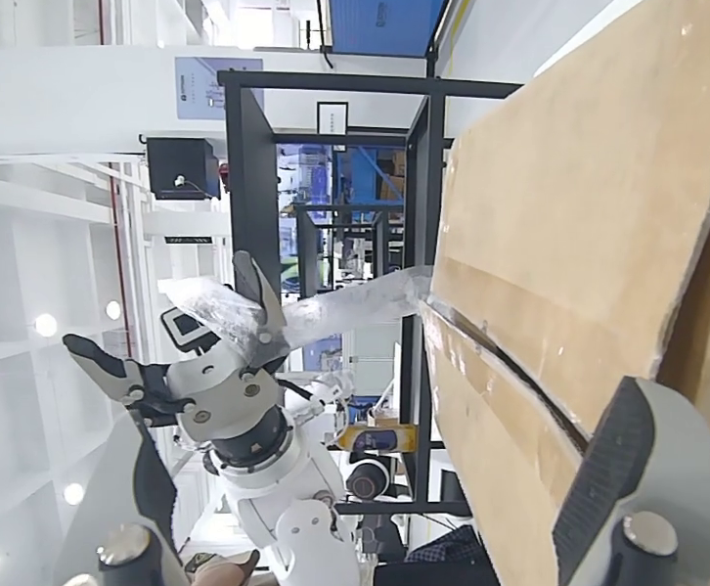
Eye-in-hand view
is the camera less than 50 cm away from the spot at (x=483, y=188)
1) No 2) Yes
2
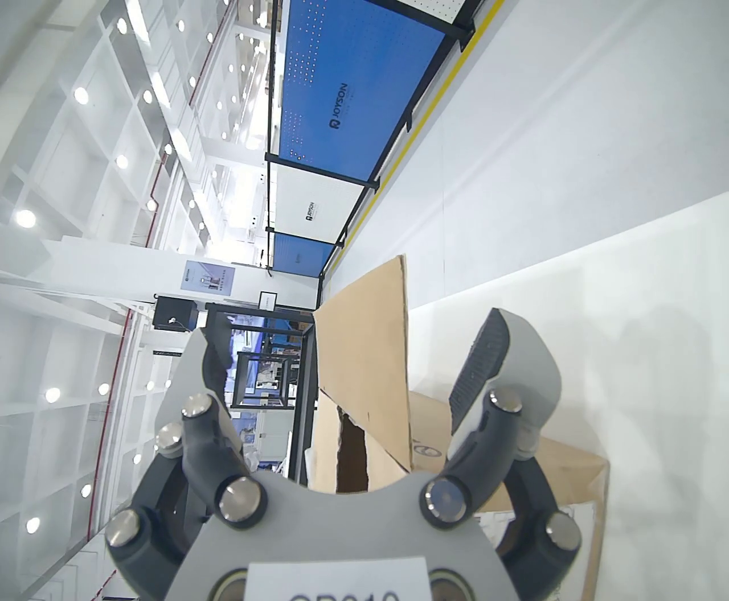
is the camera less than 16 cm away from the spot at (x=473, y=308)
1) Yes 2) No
2
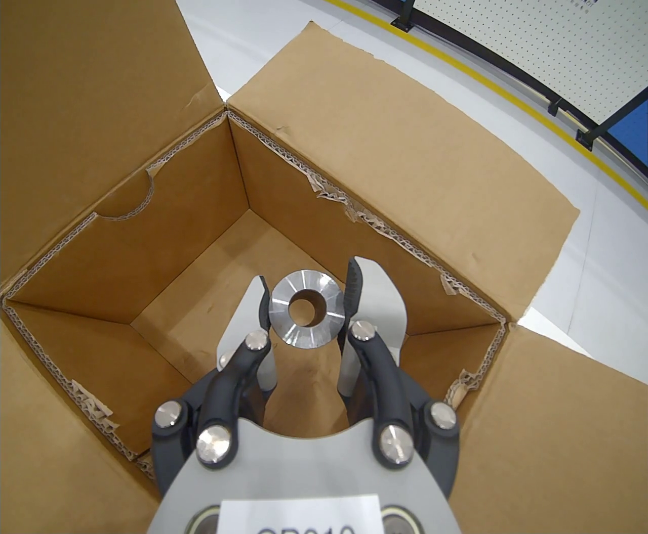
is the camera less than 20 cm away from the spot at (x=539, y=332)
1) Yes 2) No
2
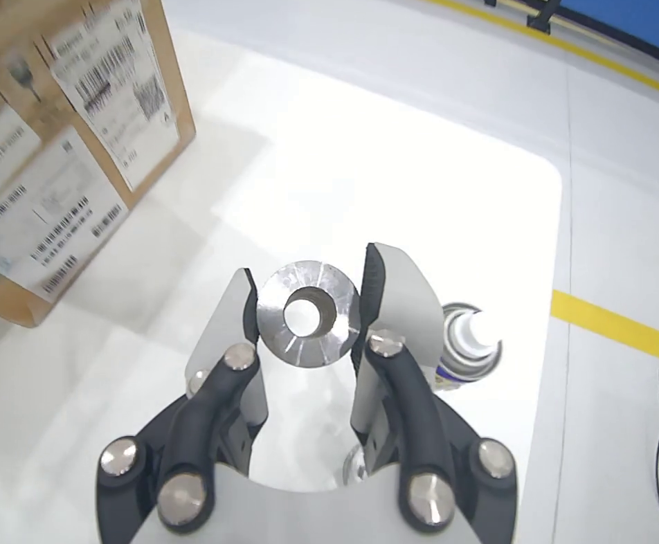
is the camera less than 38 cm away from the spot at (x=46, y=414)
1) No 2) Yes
2
